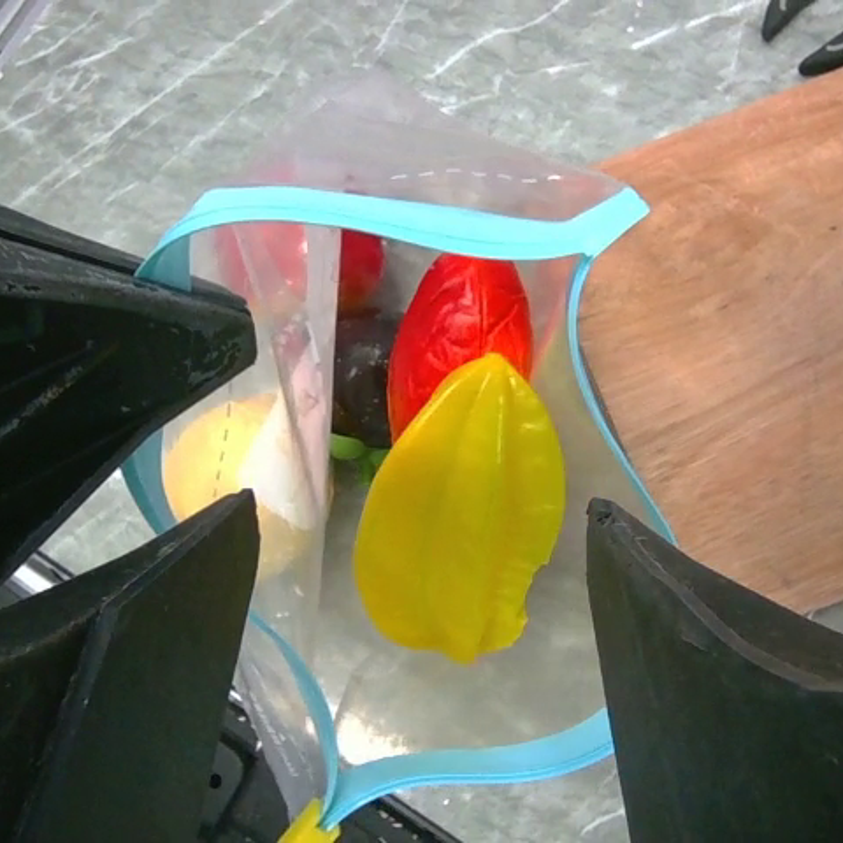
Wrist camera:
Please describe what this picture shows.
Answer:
Black gripper fingers surround an open, clear bag with a blue rim that holds several colorful items resembling produce, beside a brown board on a gray marbled surface.
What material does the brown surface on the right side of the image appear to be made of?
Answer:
Wood
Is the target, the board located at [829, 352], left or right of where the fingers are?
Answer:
right
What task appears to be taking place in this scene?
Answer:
Packing or unpacking produce-like items in a bag
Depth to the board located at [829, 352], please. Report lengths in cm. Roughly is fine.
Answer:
approximately 33 centimetres
